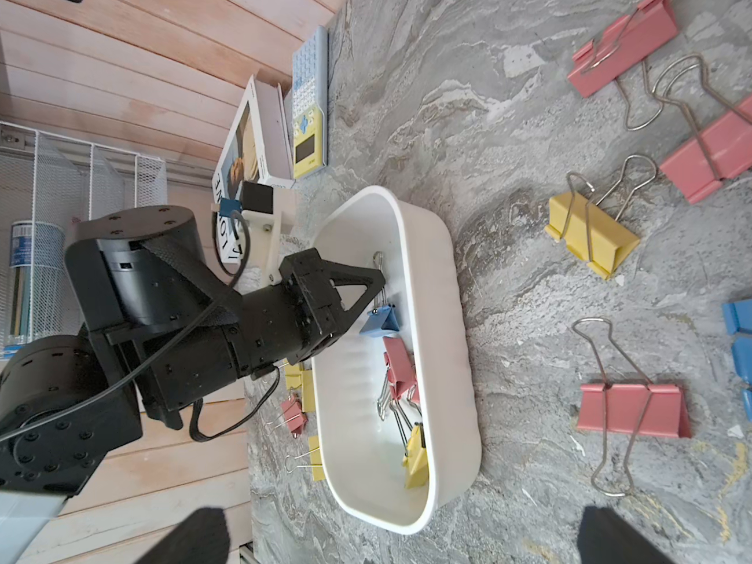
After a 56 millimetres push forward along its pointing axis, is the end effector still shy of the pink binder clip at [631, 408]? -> yes
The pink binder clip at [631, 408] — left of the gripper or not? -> no
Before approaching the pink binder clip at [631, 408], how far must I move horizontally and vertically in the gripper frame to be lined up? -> right by 120 millimetres / down by 52 millimetres
